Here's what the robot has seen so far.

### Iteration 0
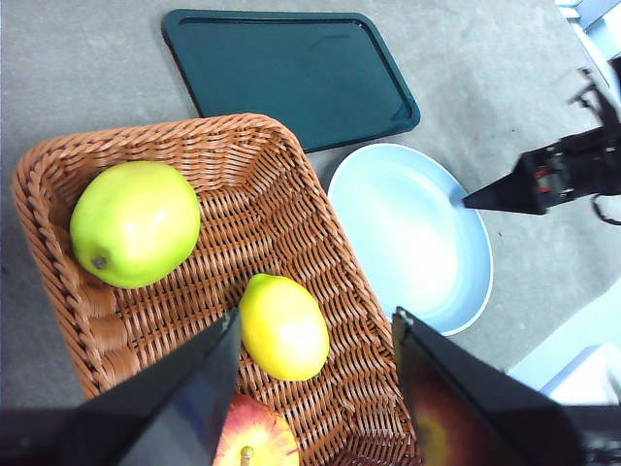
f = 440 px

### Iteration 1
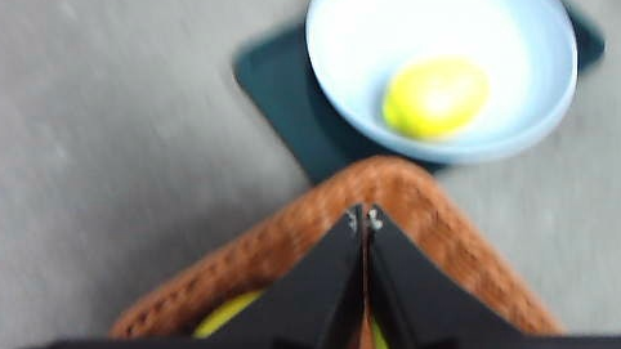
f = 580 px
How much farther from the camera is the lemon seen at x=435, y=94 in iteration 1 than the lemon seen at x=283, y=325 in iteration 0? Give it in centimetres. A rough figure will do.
9 cm
